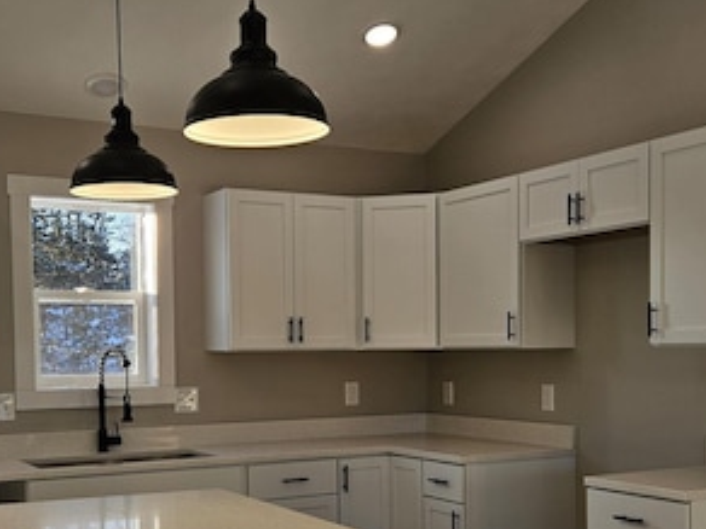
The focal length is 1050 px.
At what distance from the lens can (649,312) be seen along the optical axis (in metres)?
3.87

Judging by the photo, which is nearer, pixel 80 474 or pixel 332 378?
pixel 80 474

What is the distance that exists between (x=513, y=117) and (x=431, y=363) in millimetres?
1417

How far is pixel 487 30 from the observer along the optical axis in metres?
4.76

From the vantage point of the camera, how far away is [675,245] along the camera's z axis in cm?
371

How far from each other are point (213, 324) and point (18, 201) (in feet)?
3.41

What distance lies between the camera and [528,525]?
4474mm

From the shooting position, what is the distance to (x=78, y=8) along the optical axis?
4.12 meters

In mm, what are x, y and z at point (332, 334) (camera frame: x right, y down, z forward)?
(-99, 344, 5058)

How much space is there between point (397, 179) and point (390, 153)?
5.8 inches

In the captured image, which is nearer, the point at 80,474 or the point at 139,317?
the point at 80,474

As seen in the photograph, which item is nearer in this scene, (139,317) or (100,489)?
(100,489)

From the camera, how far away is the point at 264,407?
17.0ft

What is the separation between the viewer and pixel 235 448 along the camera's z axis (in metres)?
4.88

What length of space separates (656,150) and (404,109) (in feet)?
5.75

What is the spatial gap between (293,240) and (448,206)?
0.75m

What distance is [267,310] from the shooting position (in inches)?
194

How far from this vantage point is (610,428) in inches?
174

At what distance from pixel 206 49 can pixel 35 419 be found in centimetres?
178

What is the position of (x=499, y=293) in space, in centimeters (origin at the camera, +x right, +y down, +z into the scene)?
(65, 13, 464)

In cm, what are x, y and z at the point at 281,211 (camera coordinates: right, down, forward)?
(-34, -24, 500)
